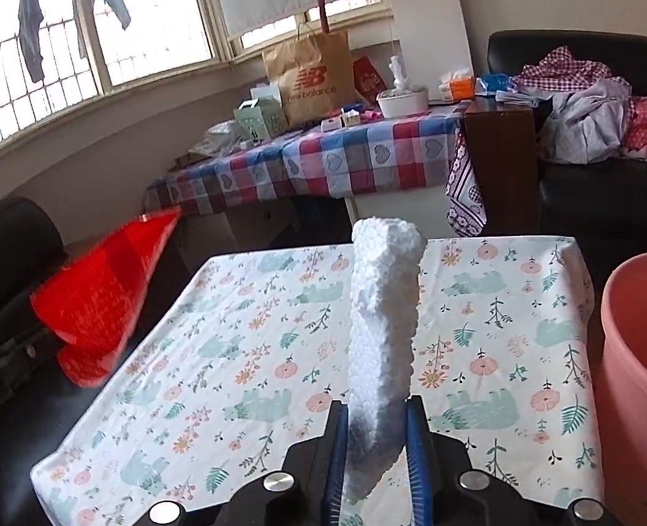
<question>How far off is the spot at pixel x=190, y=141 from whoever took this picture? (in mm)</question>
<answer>1762 mm</answer>
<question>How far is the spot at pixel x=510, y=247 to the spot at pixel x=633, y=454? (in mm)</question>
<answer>266 mm</answer>
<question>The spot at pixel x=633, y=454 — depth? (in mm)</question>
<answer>192 mm</answer>
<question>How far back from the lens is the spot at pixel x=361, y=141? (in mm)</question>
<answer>1075 mm</answer>
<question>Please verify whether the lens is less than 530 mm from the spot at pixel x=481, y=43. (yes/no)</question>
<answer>no</answer>
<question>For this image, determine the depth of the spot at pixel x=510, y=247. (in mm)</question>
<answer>398 mm</answer>
